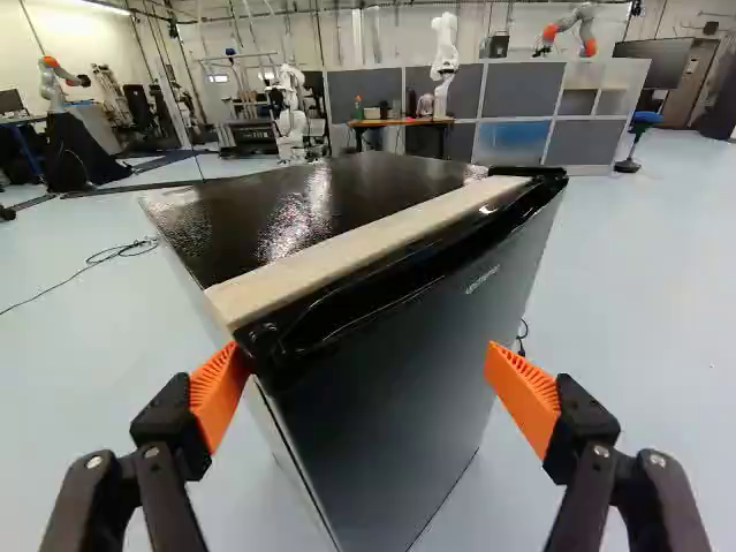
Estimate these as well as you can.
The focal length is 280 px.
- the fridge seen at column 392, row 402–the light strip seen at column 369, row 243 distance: 0.16 m.
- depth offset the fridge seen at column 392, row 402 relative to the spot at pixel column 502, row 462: -0.49 m.
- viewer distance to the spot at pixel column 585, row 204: 2.54 m.
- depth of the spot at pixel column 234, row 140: 5.18 m.
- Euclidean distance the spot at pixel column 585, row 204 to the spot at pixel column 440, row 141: 1.61 m.
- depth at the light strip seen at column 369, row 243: 0.24 m.
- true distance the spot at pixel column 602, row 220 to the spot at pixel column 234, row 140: 5.65 m.
